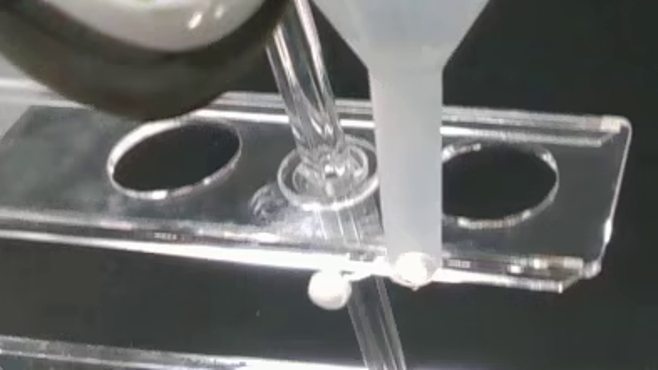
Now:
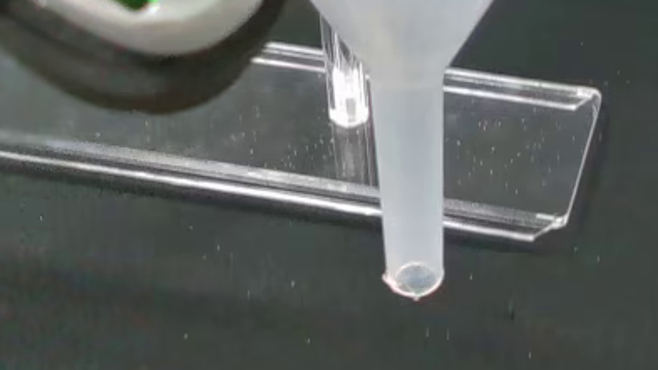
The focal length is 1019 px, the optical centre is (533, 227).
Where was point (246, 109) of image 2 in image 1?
out of view
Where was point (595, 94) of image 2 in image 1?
out of view
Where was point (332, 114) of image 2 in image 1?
out of view
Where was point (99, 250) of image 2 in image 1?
out of view
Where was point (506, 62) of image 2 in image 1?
[551, 364]
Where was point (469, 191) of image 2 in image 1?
out of view
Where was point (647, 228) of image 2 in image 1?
out of view
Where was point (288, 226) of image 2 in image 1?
out of view
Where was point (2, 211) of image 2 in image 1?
out of view
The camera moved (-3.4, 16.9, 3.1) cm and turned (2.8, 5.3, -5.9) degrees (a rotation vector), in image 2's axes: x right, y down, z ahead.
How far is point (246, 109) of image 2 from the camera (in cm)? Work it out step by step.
Same point in image 1: out of view, so can't triangulate
Depth: about 42.9 cm
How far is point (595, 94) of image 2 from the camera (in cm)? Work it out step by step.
Same point in image 1: out of view, so can't triangulate
Depth: about 44.7 cm
